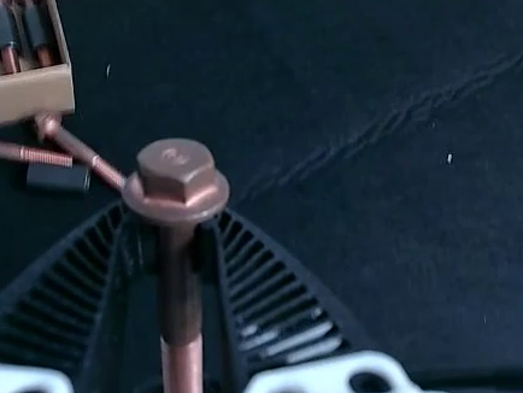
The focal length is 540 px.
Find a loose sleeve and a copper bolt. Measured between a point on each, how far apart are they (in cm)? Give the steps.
Loose sleeve: at (58, 179), depth ~ 30.8 cm
Copper bolt: at (177, 179), depth ~ 11.1 cm
Difference in the image plane ~ 8.3 cm
Depth difference = 30.8 - 11.1 = 19.7 cm
Total distance = sqrt(difference in the image plane**2 + depth difference**2) = sqrt(8.3**2 + 19.7**2) = 21.4 cm
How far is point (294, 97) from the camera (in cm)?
37.9
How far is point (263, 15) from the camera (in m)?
0.42
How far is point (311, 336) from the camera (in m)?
0.09
